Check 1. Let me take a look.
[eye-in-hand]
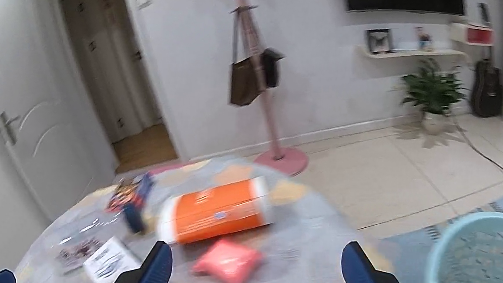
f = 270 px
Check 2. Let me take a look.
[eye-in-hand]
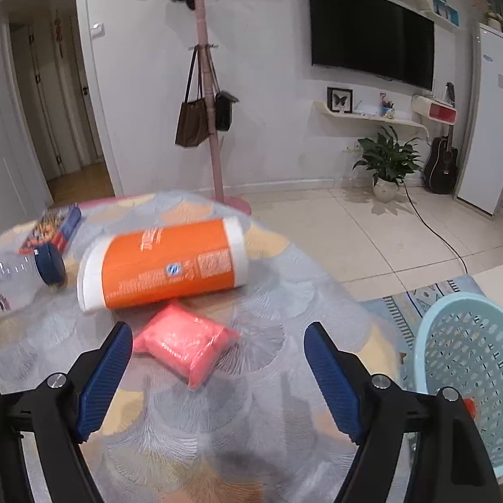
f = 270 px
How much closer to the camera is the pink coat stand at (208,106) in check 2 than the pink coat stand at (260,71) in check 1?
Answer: 19.1 centimeters.
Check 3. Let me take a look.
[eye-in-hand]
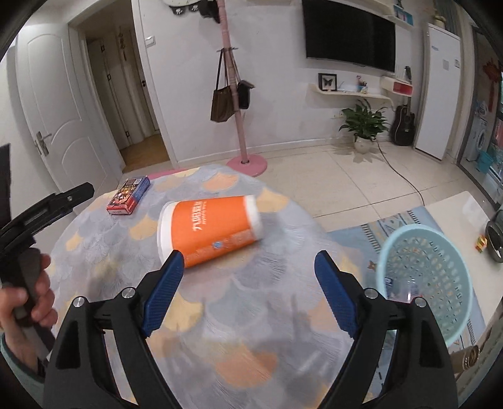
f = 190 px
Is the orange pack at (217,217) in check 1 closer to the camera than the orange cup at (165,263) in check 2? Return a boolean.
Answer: False
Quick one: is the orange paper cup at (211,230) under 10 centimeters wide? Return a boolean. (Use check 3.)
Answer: True
